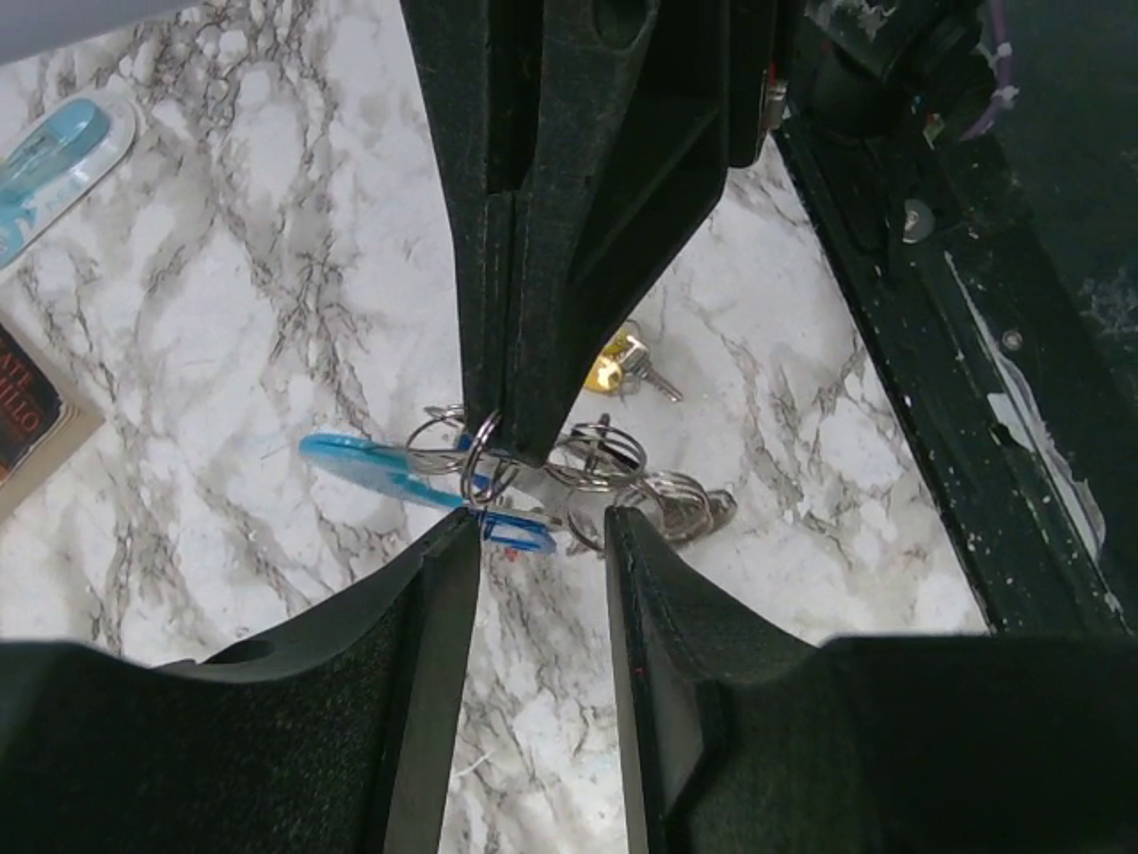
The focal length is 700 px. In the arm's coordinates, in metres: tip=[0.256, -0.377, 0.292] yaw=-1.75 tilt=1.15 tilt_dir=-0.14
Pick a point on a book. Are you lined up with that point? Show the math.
Book: pixel (48, 418)
Where the gripper would land if lowered vertically: (601, 592)
Error right in the image ≈ -0.340 m
Error up in the image ≈ 0.107 m
Image right, in the arm's axes = (cos(yaw), sin(yaw)) = (cos(-1.75), sin(-1.75)) = (-0.178, -0.984)
Image up, in the arm's axes = (-sin(yaw), cos(yaw)) = (0.984, -0.178)
Move = error right * image right + error up * image up = -0.340 * (-0.178, -0.984) + 0.107 * (0.984, -0.178) = (0.166, 0.316) m
Target = tip + move = (0.256, -0.377) + (0.166, 0.316) = (0.422, -0.061) m
Length of the move = sqrt(0.166^2 + 0.316^2) = 0.357 m
Lined up (within 0.02 m)? 0.357 >= 0.02, so no
